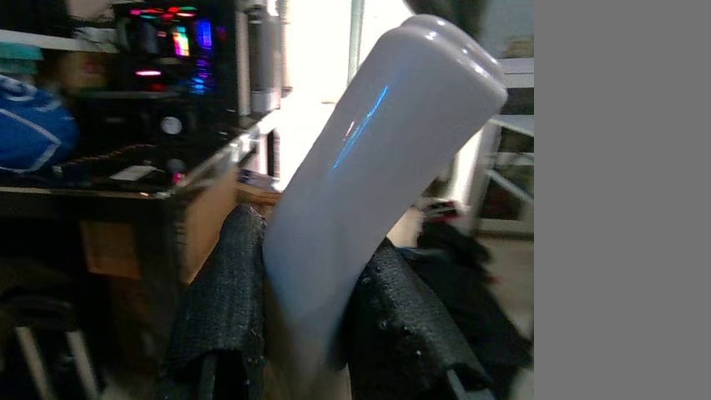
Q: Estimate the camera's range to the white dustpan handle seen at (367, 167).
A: 6.2cm.
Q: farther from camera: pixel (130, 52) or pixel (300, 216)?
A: Pixel (130, 52).
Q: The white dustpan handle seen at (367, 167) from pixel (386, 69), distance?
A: 1.8cm.
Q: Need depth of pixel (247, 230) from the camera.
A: 7.4cm.
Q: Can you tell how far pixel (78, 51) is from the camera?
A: 100.3cm.
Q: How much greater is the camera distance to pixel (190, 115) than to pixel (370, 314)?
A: 98.7cm.
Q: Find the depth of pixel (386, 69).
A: 6.0cm.
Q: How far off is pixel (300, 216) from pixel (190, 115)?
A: 104.5cm.
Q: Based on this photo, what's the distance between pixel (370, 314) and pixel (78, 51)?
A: 119.7cm.
